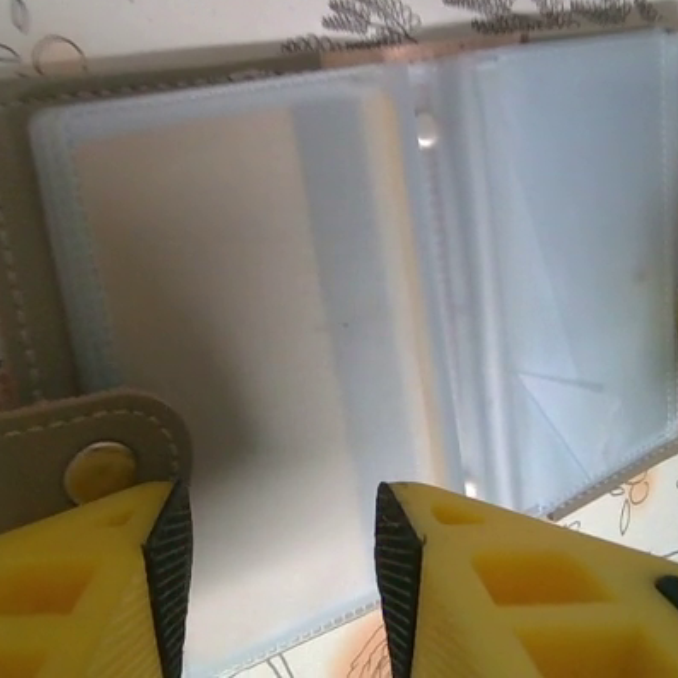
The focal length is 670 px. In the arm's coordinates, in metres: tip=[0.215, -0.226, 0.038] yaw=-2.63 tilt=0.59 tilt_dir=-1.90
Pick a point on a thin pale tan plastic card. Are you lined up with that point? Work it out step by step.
Thin pale tan plastic card: pixel (180, 354)
Going straight down, the gripper lands at: (243, 477)
Offset right in the image ≈ -0.010 m
Offset up in the image ≈ 0.022 m
Image right, in the arm's axes = (cos(yaw), sin(yaw)) = (cos(-2.63), sin(-2.63)) = (-0.872, -0.490)
Image up, in the arm's axes = (-sin(yaw), cos(yaw)) = (0.490, -0.872)
Move = offset right × image right + offset up × image up = -0.010 × (-0.872, -0.490) + 0.022 × (0.490, -0.872) = (0.019, -0.014) m
New position = tip + move = (0.215, -0.226) + (0.019, -0.014) = (0.234, -0.240) m
Length of the move = √(0.019² + (-0.014)²) = 0.024 m
Lined up (within 0.02 m)? 0.024 ≥ 0.02, so no
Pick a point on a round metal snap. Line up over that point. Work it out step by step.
Round metal snap: pixel (99, 461)
Going straight down, the gripper lands at: (243, 477)
Offset right in the image ≈ -0.025 m
Offset up in the image ≈ 0.009 m
Image right, in the arm's axes = (cos(yaw), sin(yaw)) = (cos(-2.63), sin(-2.63)) = (-0.872, -0.490)
Image up, in the arm's axes = (-sin(yaw), cos(yaw)) = (0.490, -0.872)
Move = offset right × image right + offset up × image up = -0.025 × (-0.872, -0.490) + 0.009 × (0.490, -0.872) = (0.026, 0.004) m
New position = tip + move = (0.215, -0.226) + (0.026, 0.004) = (0.241, -0.222) m
Length of the move = √(0.026² + 0.004²) = 0.026 m
Already lined up (within 0.02 m)? 0.026 ≥ 0.02, so no
